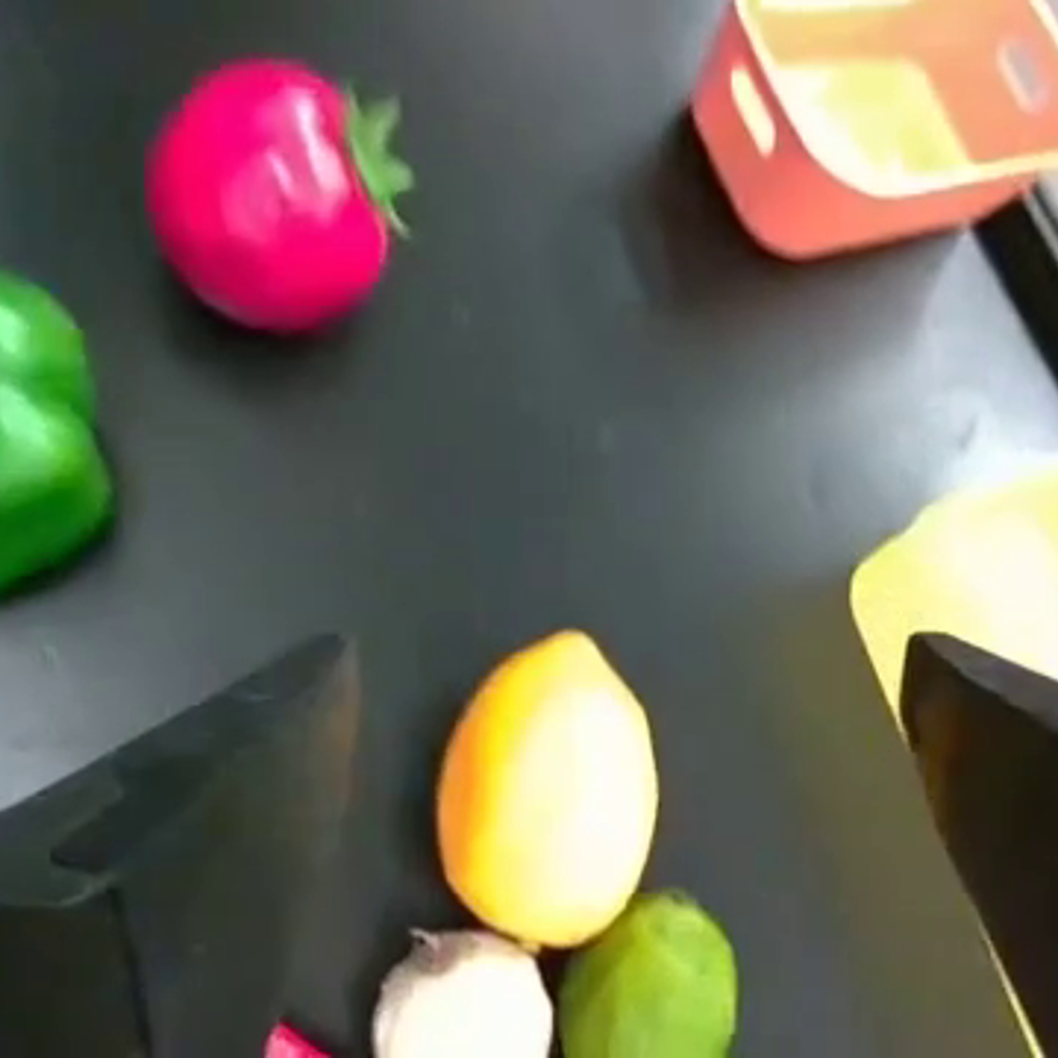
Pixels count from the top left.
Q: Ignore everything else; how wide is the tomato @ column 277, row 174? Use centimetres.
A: 6 cm
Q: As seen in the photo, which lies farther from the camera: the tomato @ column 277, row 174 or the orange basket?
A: the orange basket
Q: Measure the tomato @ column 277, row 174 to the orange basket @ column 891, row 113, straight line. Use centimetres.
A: 30 cm
